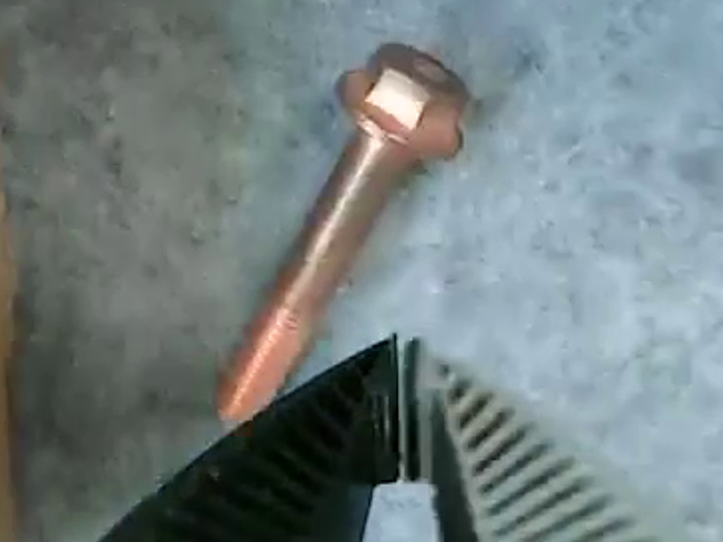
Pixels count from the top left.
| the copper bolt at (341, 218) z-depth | 139 millimeters. |
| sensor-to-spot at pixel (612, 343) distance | 153 millimeters. |
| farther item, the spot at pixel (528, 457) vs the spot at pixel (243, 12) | The spot at pixel (243, 12). |
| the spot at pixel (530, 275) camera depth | 148 millimeters. |
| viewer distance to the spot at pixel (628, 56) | 129 millimeters. |
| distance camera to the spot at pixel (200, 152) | 142 millimeters. |
